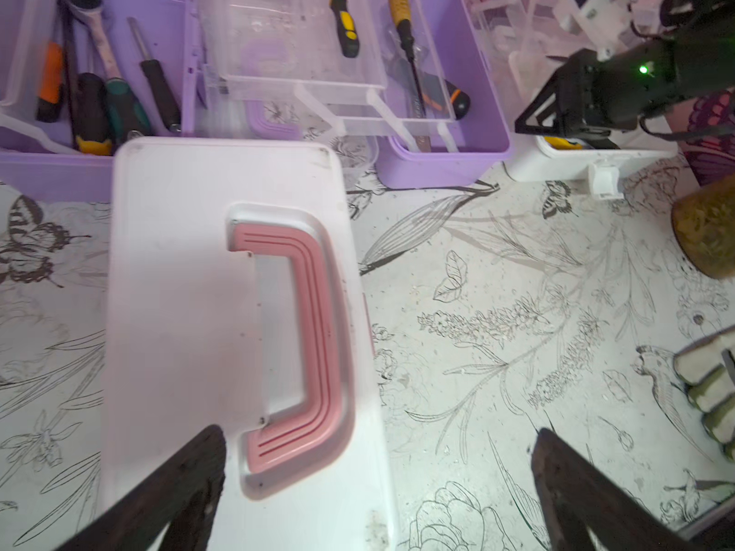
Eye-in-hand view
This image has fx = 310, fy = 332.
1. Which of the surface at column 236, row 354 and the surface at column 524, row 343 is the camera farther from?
The surface at column 524, row 343.
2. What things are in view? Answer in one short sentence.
There is a white lid with a pink handle, purple open boxes with screwdrivers, a white box, a black robotic gripper with a green light, and a surface printed with flowers and butterflies.
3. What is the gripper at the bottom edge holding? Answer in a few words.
Nothing, it's empty.
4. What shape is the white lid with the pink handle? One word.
Rectangular
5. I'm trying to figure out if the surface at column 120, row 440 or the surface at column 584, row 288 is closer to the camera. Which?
The surface at column 120, row 440.
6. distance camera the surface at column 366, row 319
20.1 cm.
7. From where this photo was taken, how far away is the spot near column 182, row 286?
17.5 cm.
